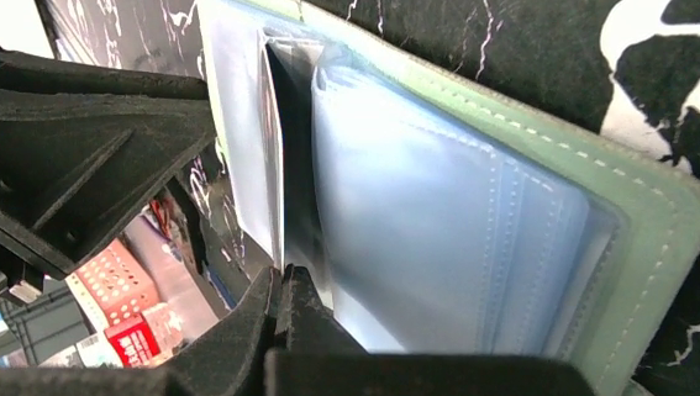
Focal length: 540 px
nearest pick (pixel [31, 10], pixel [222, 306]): Pixel [222, 306].
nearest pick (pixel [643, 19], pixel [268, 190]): Pixel [643, 19].
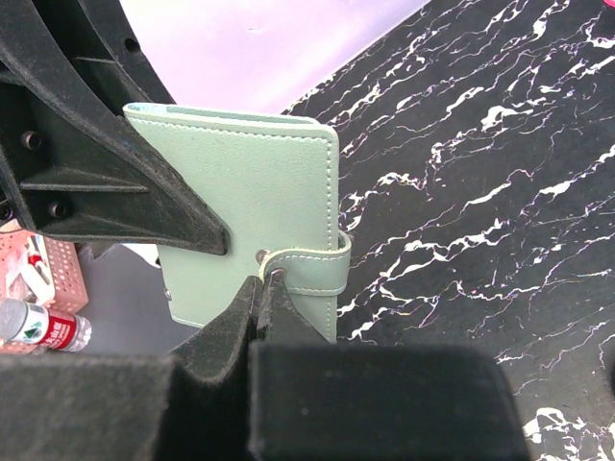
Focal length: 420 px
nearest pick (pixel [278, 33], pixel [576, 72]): Pixel [576, 72].
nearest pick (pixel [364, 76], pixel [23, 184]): Pixel [23, 184].
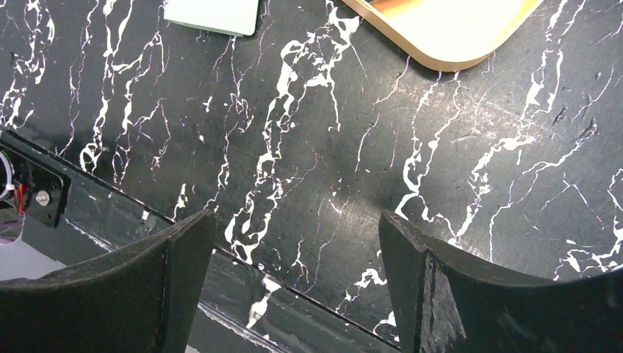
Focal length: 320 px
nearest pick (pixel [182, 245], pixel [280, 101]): Pixel [182, 245].
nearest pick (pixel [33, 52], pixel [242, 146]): Pixel [242, 146].
